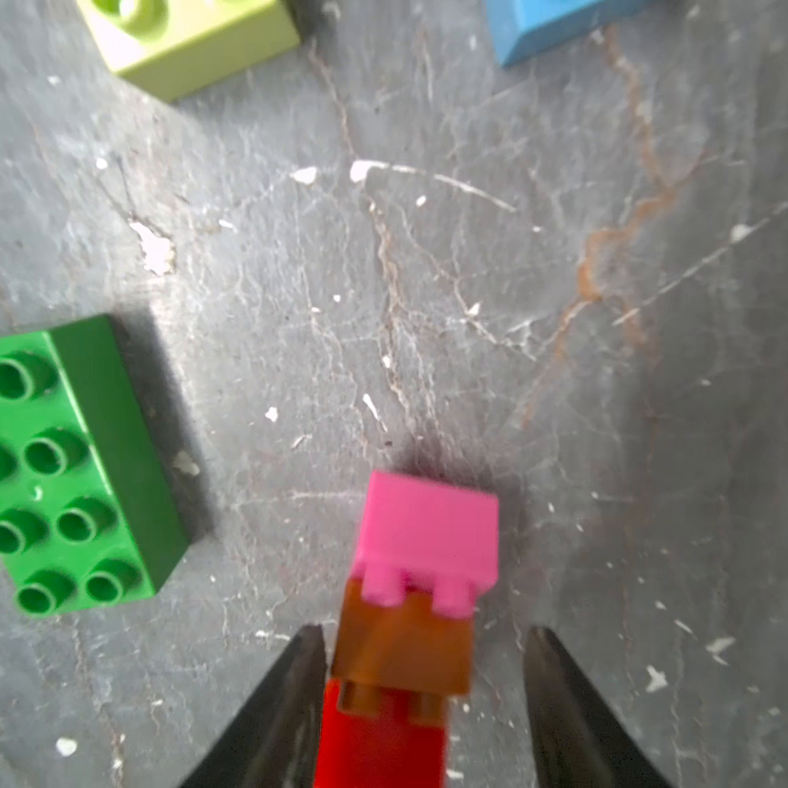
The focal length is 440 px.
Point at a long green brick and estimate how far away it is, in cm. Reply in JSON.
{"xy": [27, 406], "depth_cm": 9.4}
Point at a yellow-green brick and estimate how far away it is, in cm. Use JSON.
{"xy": [172, 44], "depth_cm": 7.6}
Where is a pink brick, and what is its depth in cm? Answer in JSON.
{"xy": [430, 526], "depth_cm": 10.0}
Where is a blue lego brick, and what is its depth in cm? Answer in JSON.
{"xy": [553, 28], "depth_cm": 8.3}
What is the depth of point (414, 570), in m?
0.096
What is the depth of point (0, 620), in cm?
13.2
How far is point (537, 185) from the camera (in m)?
0.104
